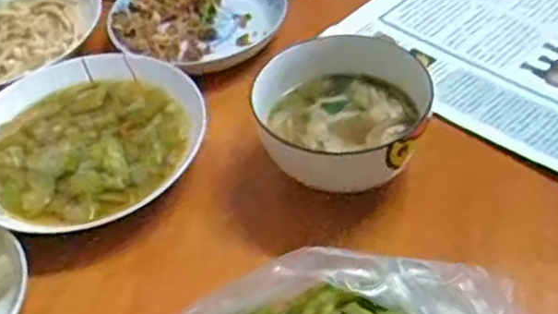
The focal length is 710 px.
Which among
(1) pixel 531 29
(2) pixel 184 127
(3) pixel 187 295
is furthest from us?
(1) pixel 531 29

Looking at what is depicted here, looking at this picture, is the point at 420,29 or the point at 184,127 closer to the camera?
the point at 184,127

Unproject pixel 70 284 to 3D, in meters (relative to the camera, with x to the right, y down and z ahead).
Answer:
(-0.160, 0.098, 0.546)

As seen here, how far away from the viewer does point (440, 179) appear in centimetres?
56.4

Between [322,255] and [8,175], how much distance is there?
0.953ft

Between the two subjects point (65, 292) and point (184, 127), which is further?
point (184, 127)

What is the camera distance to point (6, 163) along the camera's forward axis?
597 millimetres

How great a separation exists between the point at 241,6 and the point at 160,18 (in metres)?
0.085

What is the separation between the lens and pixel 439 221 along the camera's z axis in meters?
0.547

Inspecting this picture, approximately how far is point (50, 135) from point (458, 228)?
35.4 centimetres

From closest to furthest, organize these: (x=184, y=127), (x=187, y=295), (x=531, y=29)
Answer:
(x=187, y=295) → (x=184, y=127) → (x=531, y=29)

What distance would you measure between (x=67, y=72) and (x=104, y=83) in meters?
0.039

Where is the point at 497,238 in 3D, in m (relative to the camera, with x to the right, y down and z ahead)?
(0.164, 0.061, 0.534)

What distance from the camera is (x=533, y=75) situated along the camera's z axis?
0.641 metres

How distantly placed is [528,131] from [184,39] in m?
0.336

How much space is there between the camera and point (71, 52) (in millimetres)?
709

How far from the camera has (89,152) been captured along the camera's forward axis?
59.4cm

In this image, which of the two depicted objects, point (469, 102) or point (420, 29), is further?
point (420, 29)

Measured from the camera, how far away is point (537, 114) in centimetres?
60.6

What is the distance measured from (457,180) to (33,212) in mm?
335

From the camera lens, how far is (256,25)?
72.0 centimetres

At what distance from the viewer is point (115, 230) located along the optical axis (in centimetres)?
56.5

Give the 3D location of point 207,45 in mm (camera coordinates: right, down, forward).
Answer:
(-71, -109, 704)
